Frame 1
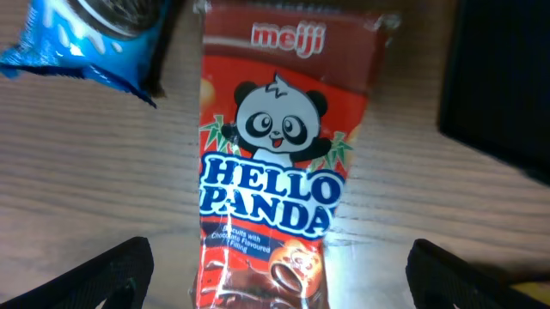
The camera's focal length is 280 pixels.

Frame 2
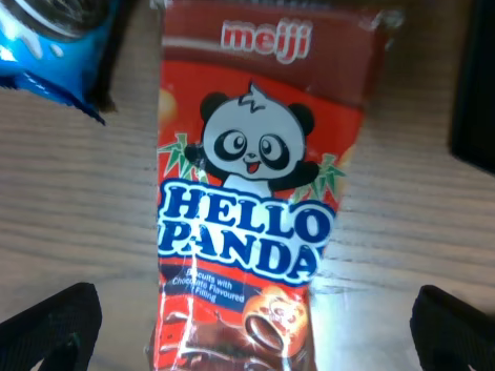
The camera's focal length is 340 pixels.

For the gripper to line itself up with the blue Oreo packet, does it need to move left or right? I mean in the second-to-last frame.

left

